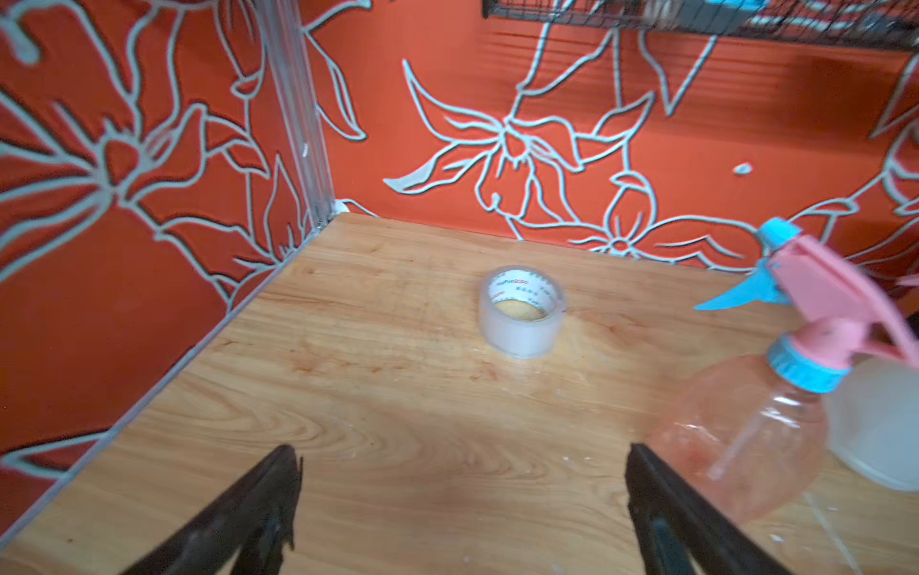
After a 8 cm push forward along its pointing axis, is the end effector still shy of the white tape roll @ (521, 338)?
yes
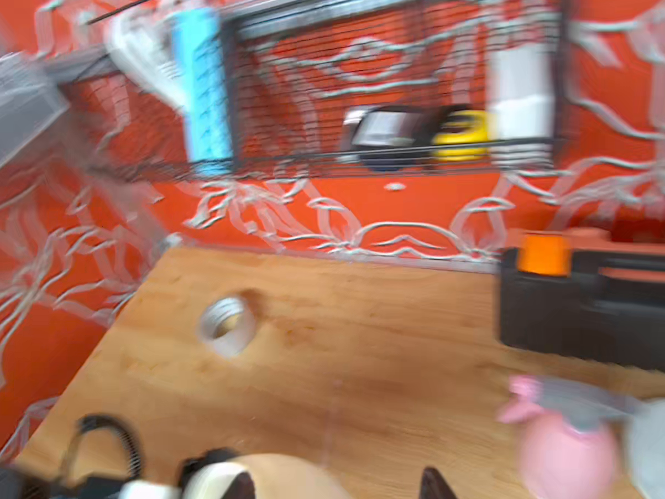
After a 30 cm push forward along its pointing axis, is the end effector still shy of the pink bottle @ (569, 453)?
no
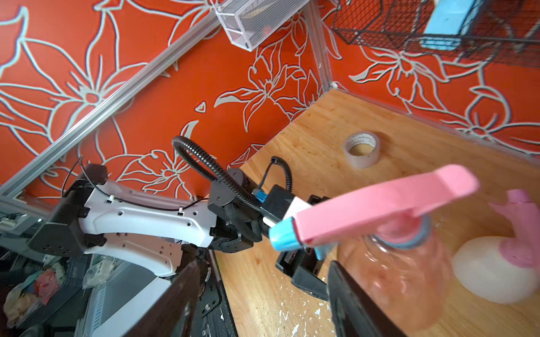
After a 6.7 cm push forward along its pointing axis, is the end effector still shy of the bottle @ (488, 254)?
yes
